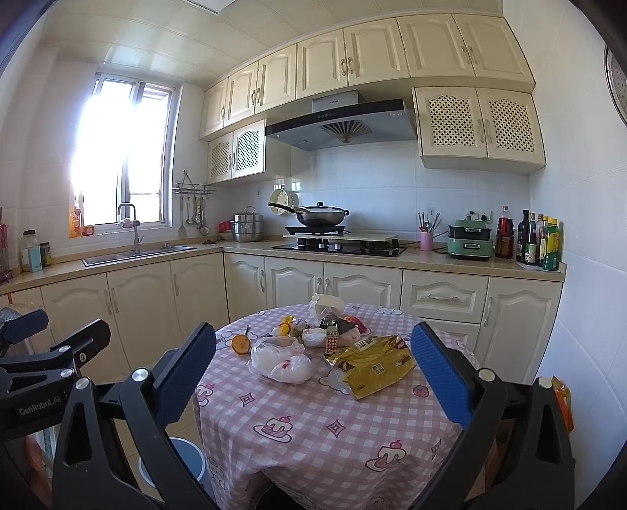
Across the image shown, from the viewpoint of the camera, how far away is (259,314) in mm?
675

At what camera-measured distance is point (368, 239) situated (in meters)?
1.256

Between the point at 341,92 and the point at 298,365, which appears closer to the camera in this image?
the point at 298,365

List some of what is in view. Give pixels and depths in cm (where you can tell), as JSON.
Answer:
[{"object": "gold foil bag", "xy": [372, 363], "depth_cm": 37.4}, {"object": "pink checked cloth", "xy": [314, 424], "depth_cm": 27.3}, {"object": "crumpled white plastic bag", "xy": [280, 359], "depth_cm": 38.5}, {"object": "orange fruit peel", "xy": [240, 344], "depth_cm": 46.2}, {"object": "blue bin", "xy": [191, 456]}]

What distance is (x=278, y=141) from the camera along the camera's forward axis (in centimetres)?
180.1

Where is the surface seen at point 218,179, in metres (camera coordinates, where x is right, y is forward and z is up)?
(-0.863, 2.028, 0.697)

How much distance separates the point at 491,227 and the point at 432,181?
50.2 centimetres

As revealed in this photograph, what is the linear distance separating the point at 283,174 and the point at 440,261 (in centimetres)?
139.9

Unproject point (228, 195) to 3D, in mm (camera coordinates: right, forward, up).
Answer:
(-848, 2304, 612)

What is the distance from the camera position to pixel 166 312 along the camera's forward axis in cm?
127.6

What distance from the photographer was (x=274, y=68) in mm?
1420

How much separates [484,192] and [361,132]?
35.36 inches

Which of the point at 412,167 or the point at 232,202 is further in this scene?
the point at 232,202

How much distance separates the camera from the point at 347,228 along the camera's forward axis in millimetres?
1766

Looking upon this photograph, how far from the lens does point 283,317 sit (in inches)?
25.99

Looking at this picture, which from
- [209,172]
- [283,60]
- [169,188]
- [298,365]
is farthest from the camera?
[209,172]

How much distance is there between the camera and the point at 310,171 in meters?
1.877

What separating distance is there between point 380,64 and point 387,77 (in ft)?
0.356
